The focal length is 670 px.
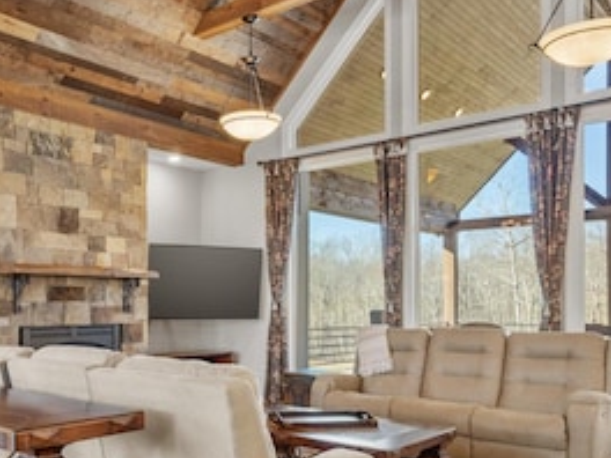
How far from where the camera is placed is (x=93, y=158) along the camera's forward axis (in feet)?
21.2

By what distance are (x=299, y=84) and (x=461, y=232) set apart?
8.56 ft

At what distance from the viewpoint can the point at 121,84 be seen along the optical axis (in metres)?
6.75

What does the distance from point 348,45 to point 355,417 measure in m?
4.90

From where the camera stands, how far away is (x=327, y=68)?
8090 mm

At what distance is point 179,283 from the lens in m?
7.55

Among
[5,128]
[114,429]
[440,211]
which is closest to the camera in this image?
[114,429]

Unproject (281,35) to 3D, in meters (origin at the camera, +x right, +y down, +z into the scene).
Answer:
(-0.34, -2.12, 7.81)

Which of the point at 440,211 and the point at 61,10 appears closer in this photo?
the point at 61,10

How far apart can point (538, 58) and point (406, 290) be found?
2417 millimetres

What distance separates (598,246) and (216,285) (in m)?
3.83

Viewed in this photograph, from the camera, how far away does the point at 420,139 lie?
727cm

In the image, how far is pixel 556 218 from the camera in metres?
6.39

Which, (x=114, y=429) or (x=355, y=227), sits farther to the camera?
(x=355, y=227)

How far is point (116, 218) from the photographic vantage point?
663cm

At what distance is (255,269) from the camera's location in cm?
814

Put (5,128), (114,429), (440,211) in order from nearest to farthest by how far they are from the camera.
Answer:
(114,429) < (5,128) < (440,211)

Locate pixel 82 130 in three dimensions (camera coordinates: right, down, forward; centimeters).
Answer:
(-219, -95, 636)

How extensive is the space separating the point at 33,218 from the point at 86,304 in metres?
0.99

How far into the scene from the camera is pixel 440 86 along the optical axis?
7.33 m

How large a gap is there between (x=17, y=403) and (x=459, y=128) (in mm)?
5602

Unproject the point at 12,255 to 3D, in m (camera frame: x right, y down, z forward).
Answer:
(-2.55, 0.22, 5.50)

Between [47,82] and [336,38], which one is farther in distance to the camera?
[336,38]
